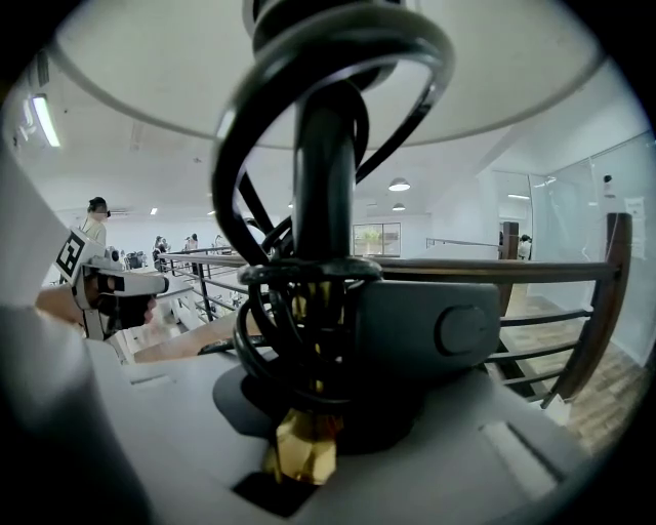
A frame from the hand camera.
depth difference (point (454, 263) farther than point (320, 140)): 34 centimetres
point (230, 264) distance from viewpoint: 95 centimetres
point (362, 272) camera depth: 9 centimetres
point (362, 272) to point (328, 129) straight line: 9 centimetres
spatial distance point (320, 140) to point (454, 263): 55 centimetres
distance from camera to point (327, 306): 9 centimetres
